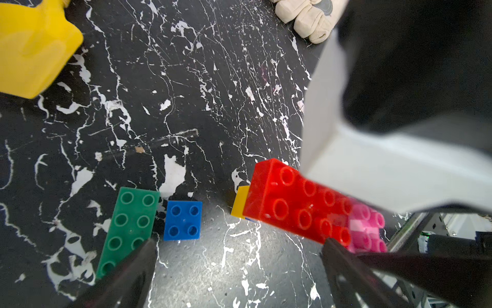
> In the picture, would the loose green brick located at [127, 223] be moved right or left to get to the pink brick located at [368, 229]?
right
> What horizontal direction, left or right, takes the pink brick located at [368, 229] to the loose blue brick located at [183, 221] in this picture?
left
> Is the loose blue brick located at [183, 221] narrower than 2cm or not? Answer yes or no.
no
> If the robot picked up the pink brick located at [368, 229] and set it down at the loose blue brick located at [183, 221], would the object move farther from the camera or closer to the camera?
farther
